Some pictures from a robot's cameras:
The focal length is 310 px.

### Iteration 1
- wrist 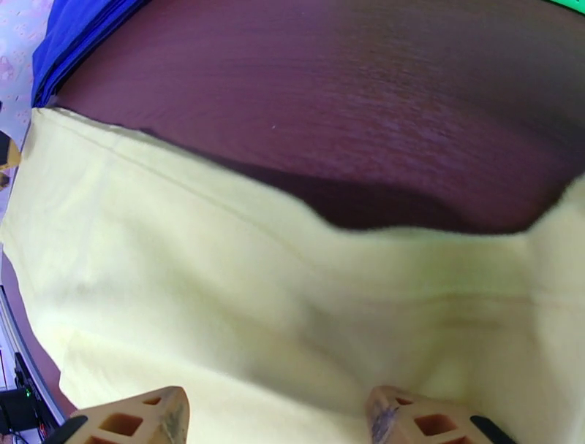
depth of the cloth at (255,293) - 122 mm

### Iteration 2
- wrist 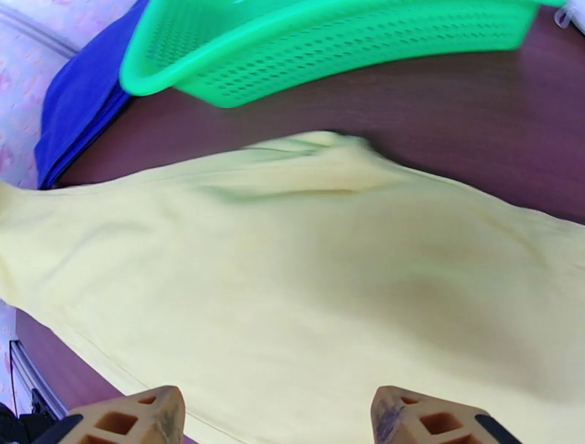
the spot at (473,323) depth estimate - 149 mm
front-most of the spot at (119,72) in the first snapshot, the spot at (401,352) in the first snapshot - the spot at (401,352) in the first snapshot
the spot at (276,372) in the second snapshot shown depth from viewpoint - 187 mm

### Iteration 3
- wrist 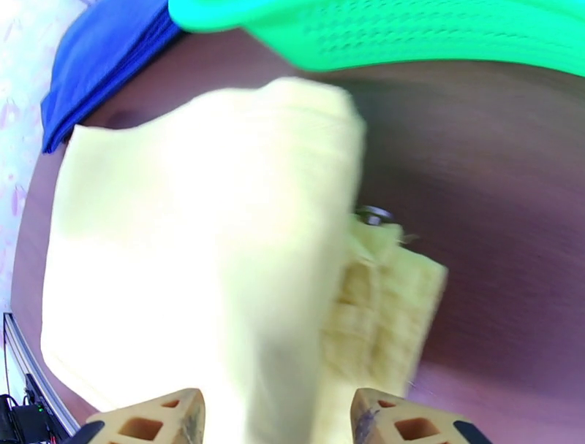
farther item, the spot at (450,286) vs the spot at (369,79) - the spot at (369,79)
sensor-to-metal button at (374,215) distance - 157 mm
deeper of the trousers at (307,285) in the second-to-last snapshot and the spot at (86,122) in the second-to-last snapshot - the spot at (86,122) in the second-to-last snapshot
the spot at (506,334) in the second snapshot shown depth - 138 mm
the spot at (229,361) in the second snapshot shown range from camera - 203 mm
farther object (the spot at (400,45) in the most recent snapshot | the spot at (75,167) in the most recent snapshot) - the spot at (75,167) in the most recent snapshot
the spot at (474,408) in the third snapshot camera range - 118 mm
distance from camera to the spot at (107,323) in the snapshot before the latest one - 267 mm
